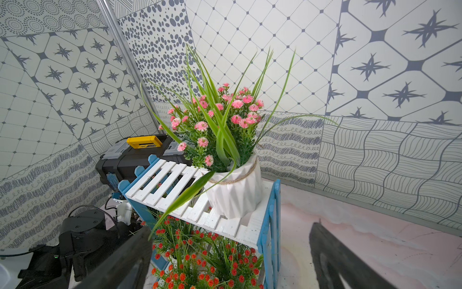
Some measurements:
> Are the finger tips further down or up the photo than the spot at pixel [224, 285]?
Up
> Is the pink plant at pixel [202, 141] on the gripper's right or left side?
Left
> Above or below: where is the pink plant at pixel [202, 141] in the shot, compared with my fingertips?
Above
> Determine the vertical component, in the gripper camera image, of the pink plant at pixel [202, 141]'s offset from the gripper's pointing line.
2.2cm up
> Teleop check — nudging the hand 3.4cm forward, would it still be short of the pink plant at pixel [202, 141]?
Yes
